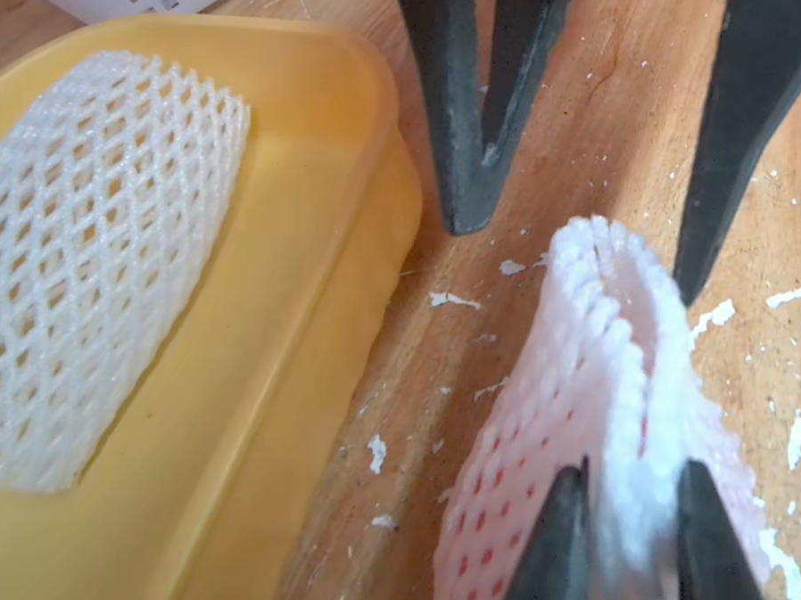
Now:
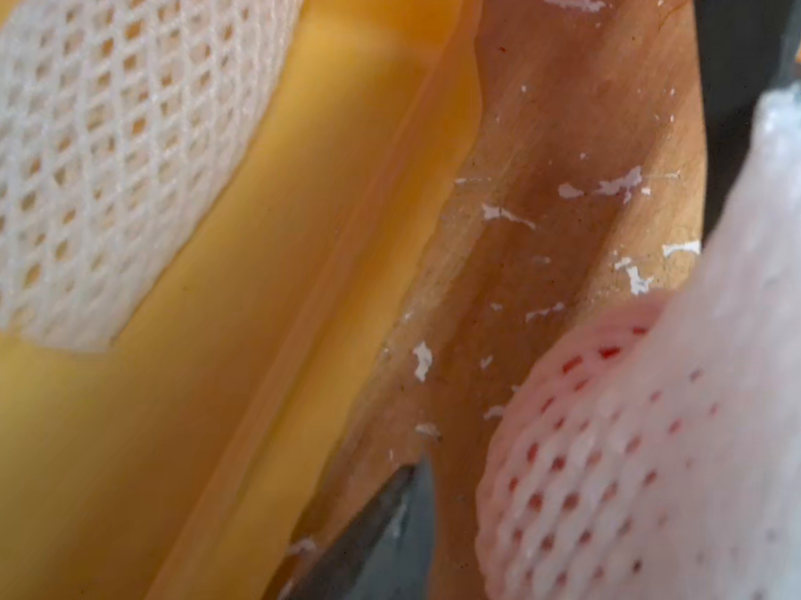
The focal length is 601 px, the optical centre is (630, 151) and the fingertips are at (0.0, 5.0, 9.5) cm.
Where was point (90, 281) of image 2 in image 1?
[50, 421]
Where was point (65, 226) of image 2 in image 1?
[23, 371]
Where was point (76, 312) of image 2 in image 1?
[38, 453]
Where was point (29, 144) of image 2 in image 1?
out of view
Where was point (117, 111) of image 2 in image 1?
[68, 256]
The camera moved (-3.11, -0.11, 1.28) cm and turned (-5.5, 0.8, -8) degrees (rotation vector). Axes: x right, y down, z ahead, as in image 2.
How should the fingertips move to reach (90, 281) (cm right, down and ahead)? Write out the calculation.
Match in image 1: (50, 421)
Lens distortion: small
Without the rotation = (50, 421) rotated by (5.5, -0.8, 8) degrees = (25, 277)
Shift in x = 25 − 90 = -65 px
Pixels from centre = 25 − 630 = -605 px
Depth = (focal length × move right − pixels from centre × move ahead) / shift = (601 × (-3.11) − (-605) × 1.28) / (-65) = (-1869.11 − (-774.4)) / (-65) = -1094.71 / (-65) = 16.8 cm
Right of the camera ≈ -15.1 cm
Down from the camera ≈ 3.4 cm
From the fingertips = (right, down, depth) − fingertips = (-15.1, 3.4, 16.8) − (0.0, 5.0, 9.5) = (-15.1, -1.6, 7.3) cm
Between the fingers? no
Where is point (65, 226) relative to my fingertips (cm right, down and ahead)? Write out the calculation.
Match in image 1: (23, 371)
Lens distortion: small
Without the rotation = (23, 371) rotated by (5.5, -0.8, 8) degrees = (0, 225)
Shift in x = 0 − 65 = -65 px
Pixels from centre = 0 − 630 = -630 px
Depth = (focal length × move right − pixels from centre × move ahead) / shift = (601 × (-3.11) − (-630) × 1.28) / (-65) = (-1869.11 − (-806.4)) / (-65) = -1062.71 / (-65) = 16.3 cm
Right of the camera ≈ -15.4 cm
Down from the camera ≈ 1.9 cm
From the fingertips = (right, down, depth) − fingertips = (-15.4, 1.9, 16.3) − (0.0, 5.0, 9.5) = (-15.4, -3.1, 6.8) cm
Between the fingers? no
